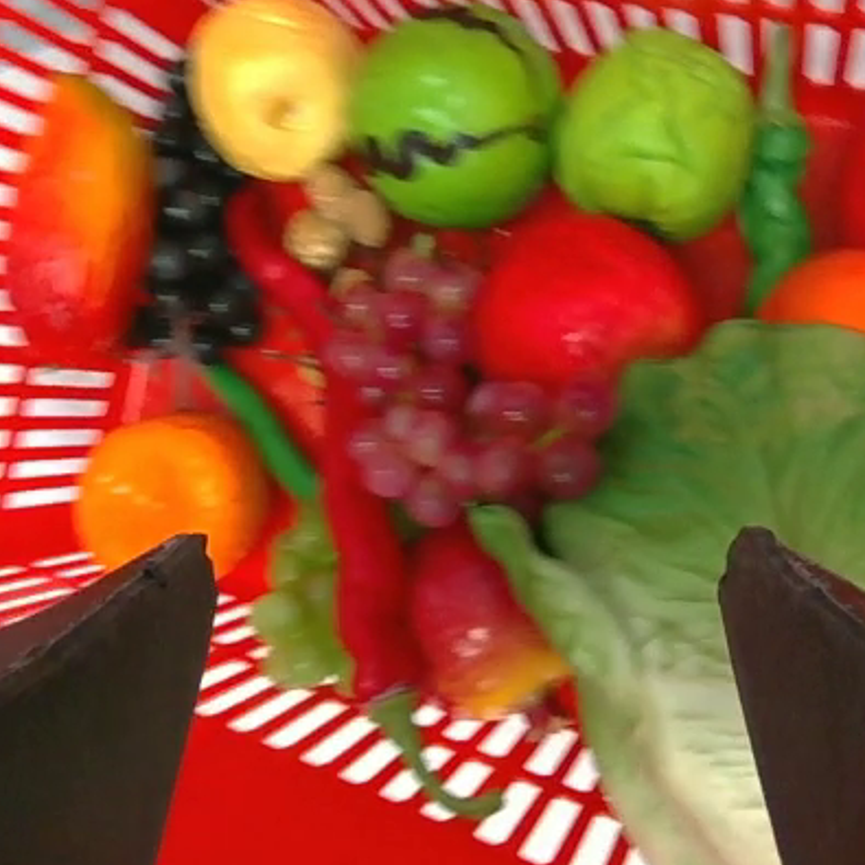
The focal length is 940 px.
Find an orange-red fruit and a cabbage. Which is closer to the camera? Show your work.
Orange-red fruit: at (82, 189), depth ~ 36.9 cm
Cabbage: at (771, 434), depth ~ 26.3 cm
Compare the depths: 26.3 < 36.9
Closer: cabbage
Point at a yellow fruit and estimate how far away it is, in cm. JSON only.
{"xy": [277, 51], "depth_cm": 36.4}
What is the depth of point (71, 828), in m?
0.10
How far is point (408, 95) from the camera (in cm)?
32.6
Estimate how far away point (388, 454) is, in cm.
31.9
